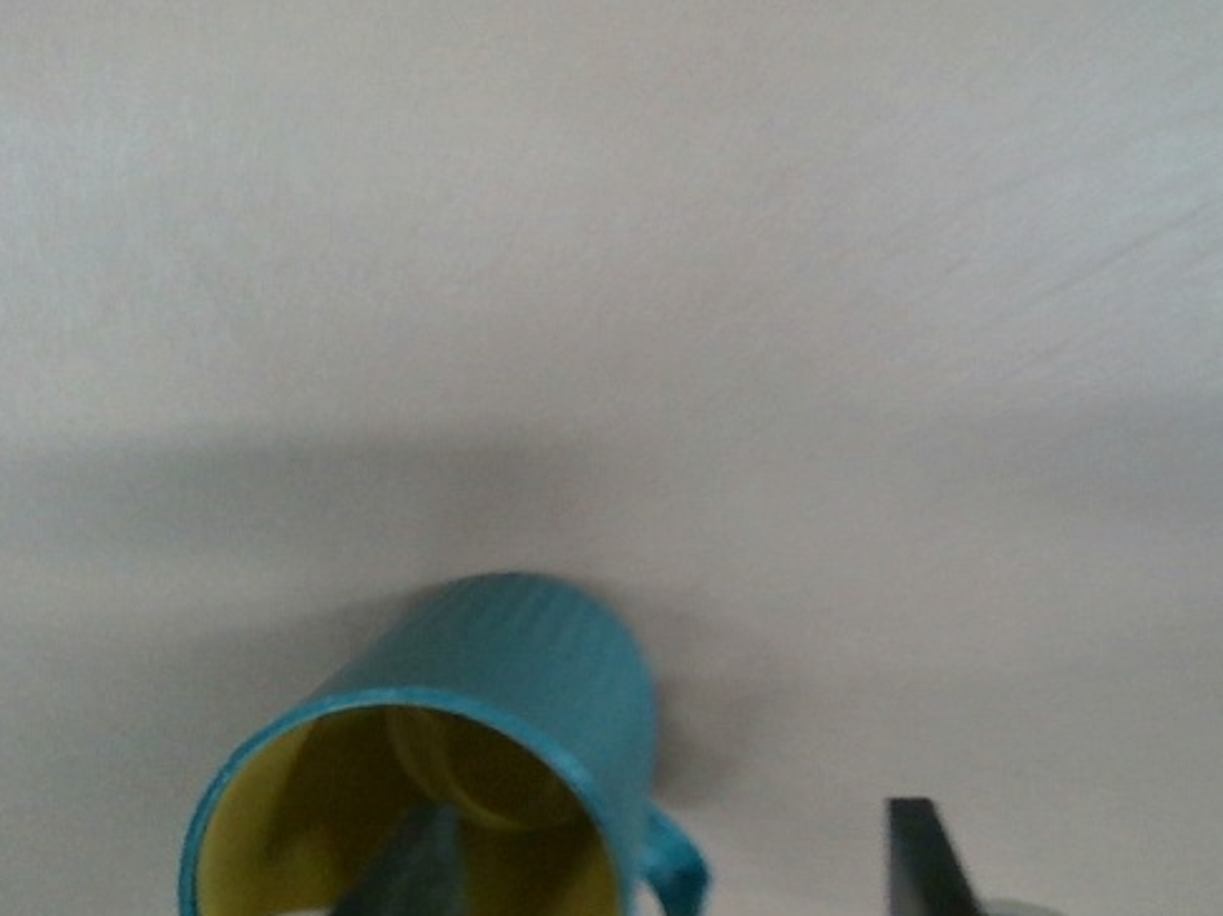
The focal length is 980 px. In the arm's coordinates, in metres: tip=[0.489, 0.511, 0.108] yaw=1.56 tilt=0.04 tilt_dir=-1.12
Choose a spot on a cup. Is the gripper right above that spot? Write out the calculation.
Cup: pixel (504, 705)
Going straight down, the gripper lands at: (705, 651)
Error right in the image ≈ -0.030 m
Error up in the image ≈ 0.019 m, ignoring height (the point only appears below the landing spot because of the viewpoint)
Image right, in the arm's axes = (cos(yaw), sin(yaw)) = (cos(1.56), sin(1.56)) = (0.011, 1.000)
Image up, in the arm's axes = (-sin(yaw), cos(yaw)) = (-1.000, 0.011)
Move = error right × image right + error up × image up = -0.030 × (0.011, 1.000) + 0.019 × (-1.000, 0.011) = (-0.019, -0.030) m
New position = tip + move = (0.489, 0.511) + (-0.019, -0.030) = (0.470, 0.481) m
Distance to move = √((-0.019)² + (-0.030)²) = 0.036 m
Lined up (within 0.02 m)? 0.036 ≥ 0.02, so no
